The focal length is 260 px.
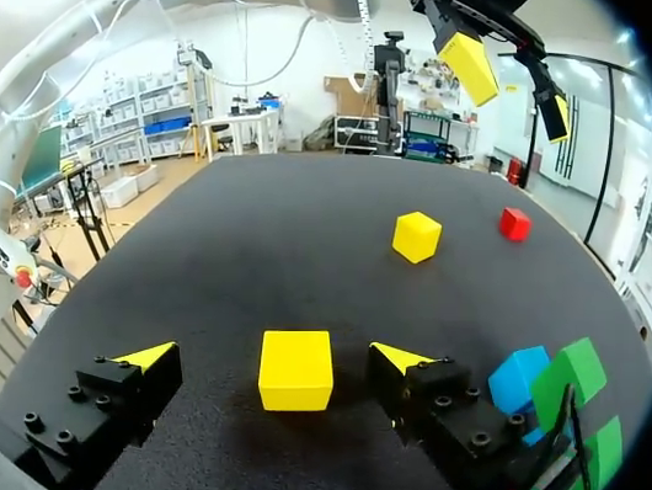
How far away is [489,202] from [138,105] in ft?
16.72

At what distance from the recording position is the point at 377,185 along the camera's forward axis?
1.206 ft

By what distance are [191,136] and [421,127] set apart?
3733 mm

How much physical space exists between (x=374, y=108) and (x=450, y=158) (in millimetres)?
1524

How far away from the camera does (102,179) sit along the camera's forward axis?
2.98 m

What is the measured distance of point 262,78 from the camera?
134.29 inches

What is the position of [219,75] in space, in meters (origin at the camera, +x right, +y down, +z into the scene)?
(-1.603, -2.823, 3.347)

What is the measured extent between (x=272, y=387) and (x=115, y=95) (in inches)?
220.14

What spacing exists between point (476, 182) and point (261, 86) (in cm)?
405.1

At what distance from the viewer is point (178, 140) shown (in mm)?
3687

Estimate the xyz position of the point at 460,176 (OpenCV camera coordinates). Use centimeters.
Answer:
(27.2, -13.5, 45.7)

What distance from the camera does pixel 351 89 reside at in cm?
334.7

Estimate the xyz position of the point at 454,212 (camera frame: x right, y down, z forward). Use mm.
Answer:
(171, -43, 313)

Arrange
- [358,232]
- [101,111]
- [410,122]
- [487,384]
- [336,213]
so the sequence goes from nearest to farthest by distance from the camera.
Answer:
[487,384], [358,232], [336,213], [101,111], [410,122]

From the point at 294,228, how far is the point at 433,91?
4.57 m

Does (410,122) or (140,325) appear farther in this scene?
(410,122)

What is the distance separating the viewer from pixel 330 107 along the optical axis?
3.67 m

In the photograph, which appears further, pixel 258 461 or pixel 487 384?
pixel 487 384

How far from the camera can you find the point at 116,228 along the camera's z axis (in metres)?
1.76

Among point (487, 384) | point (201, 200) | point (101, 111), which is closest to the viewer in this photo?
point (487, 384)

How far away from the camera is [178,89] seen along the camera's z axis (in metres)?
3.17

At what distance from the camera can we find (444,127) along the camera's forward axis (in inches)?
141.53
